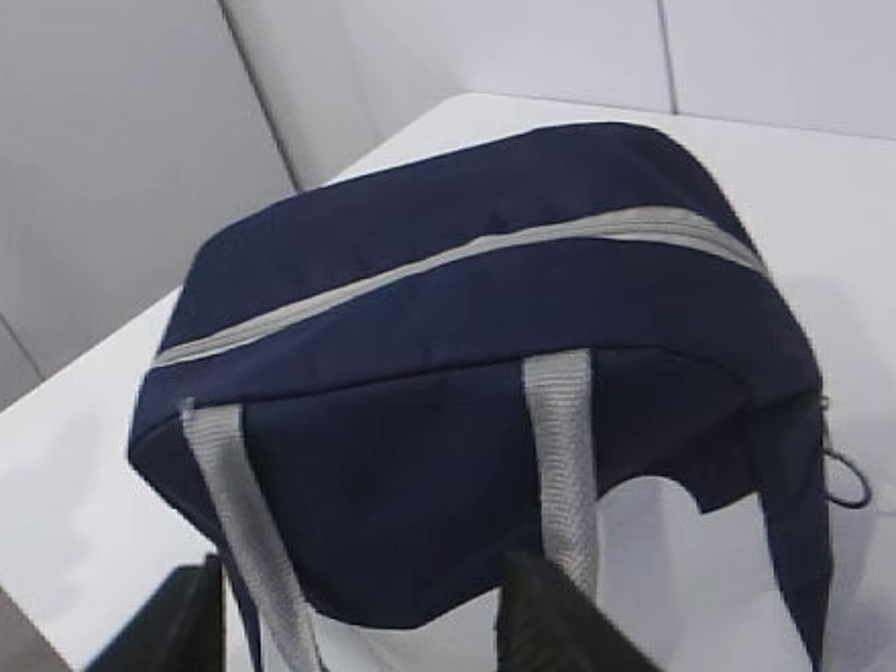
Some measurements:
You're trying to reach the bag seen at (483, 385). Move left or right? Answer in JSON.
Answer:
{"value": "right"}
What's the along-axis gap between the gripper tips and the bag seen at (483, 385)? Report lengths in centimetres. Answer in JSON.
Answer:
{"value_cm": 17.5}
